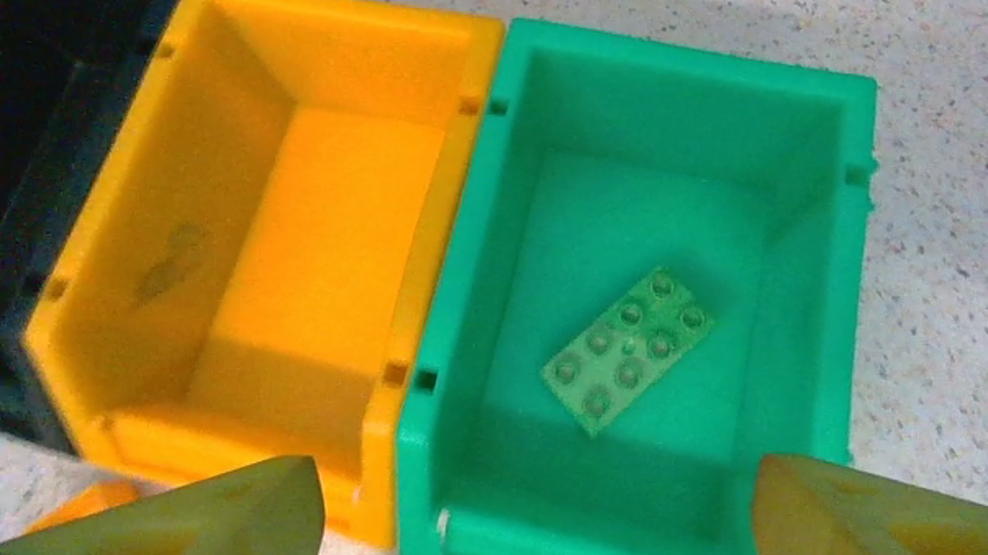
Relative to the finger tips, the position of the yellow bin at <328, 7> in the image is higher.
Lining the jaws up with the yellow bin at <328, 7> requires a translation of 7.2 cm left and 5.0 cm up.
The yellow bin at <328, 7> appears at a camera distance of 22.4 cm.
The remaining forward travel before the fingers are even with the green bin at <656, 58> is 14.6 cm.
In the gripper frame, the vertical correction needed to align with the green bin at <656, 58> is 3.6 cm up.
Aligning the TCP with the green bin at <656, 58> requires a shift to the right.
